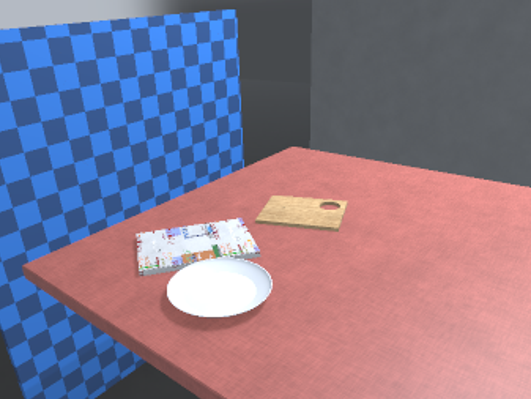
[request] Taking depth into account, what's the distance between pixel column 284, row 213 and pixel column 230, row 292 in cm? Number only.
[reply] 29.5
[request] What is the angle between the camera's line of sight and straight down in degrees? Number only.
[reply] 67
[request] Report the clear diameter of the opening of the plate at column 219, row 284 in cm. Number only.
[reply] 16.1
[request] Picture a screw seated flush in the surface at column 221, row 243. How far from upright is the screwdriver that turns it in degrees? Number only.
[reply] 0
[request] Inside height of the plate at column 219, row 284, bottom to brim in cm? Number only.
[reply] 1.3
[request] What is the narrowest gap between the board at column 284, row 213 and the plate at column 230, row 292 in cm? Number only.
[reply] 17.4
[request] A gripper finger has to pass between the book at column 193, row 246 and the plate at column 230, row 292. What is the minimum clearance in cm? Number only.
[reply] 1.2
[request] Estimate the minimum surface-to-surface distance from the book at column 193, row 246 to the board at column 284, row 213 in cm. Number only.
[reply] 2.7
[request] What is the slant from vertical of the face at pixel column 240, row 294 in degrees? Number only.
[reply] 90
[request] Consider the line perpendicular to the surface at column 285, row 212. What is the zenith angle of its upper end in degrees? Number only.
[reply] 0
